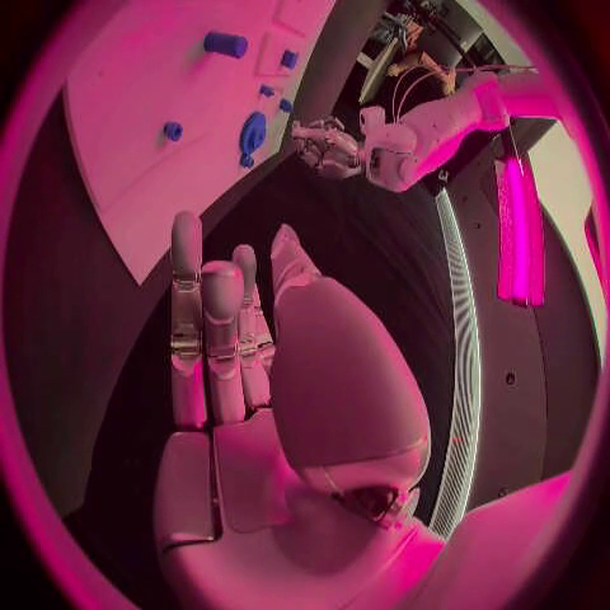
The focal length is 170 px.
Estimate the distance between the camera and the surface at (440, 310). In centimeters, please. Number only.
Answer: 115.8
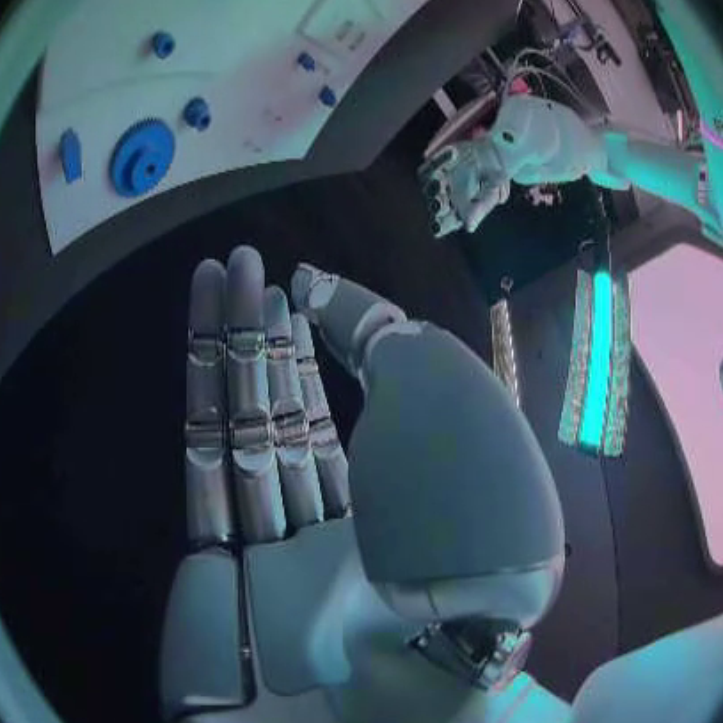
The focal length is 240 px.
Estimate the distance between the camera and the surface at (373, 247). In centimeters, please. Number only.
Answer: 122.9
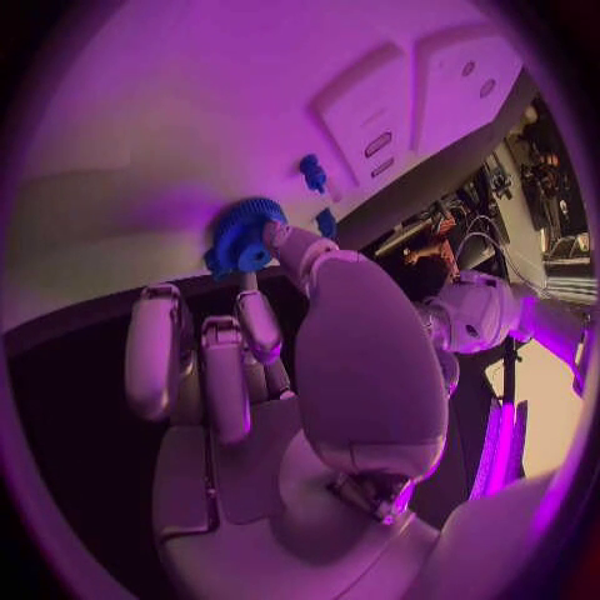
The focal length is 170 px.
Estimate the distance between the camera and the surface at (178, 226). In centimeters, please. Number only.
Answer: 9.3
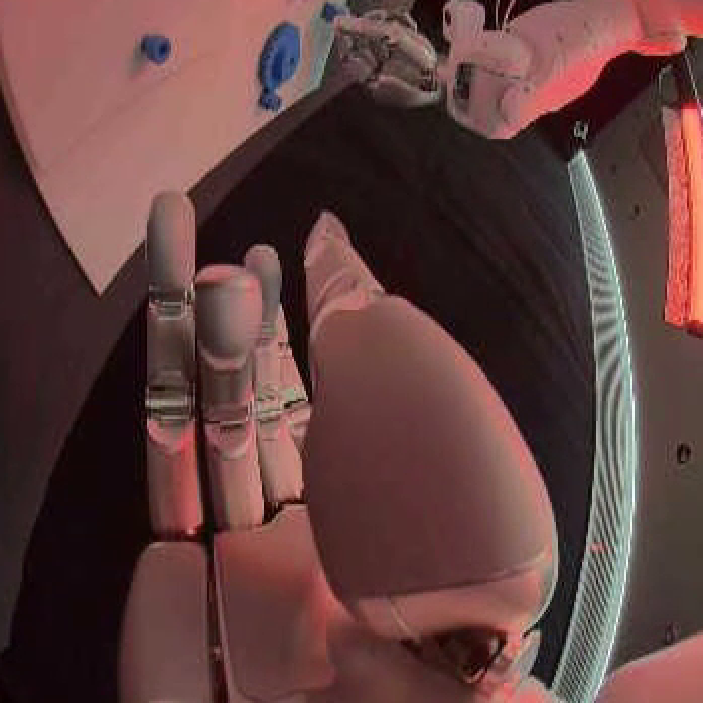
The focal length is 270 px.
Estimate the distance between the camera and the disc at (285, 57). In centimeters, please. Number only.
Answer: 21.0
